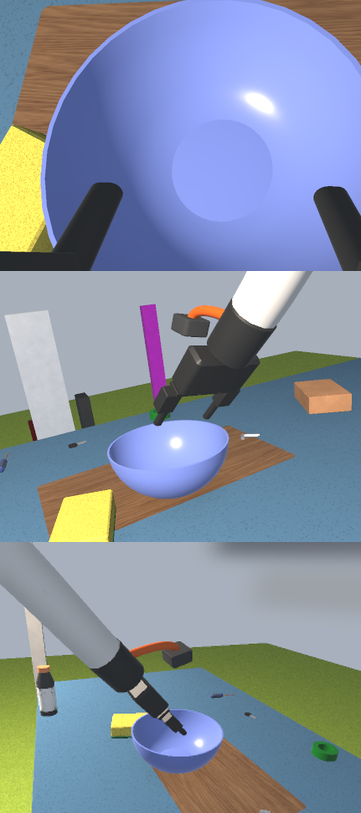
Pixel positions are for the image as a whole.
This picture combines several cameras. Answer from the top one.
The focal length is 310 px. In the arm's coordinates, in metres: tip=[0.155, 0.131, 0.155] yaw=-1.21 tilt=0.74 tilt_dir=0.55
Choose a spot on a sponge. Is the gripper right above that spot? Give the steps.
Sponge: pixel (8, 202)
Where the gripper would land if lowered vertically: (243, 201)
Offset right in the image ≈ -0.171 m
Offset up in the image ≈ -0.003 m
Image right, in the arm's axes = (cos(yaw), sin(yaw)) = (cos(-1.21), sin(-1.21)) = (0.353, -0.936)
Image up, in the arm's axes = (-sin(yaw), cos(yaw)) = (0.936, 0.353)
Move = offset right * image right + offset up * image up = -0.171 * (0.353, -0.936) + (-0.003) * (0.936, 0.353) = (-0.063, 0.159) m
Goal = tip + move = (0.155, 0.131) + (-0.063, 0.159) = (0.092, 0.290) m
Distance to move = sqrt((-0.063)^2 + 0.159^2) = 0.171 m
Lined up (within 0.02 m)? 0.171 >= 0.02, so no
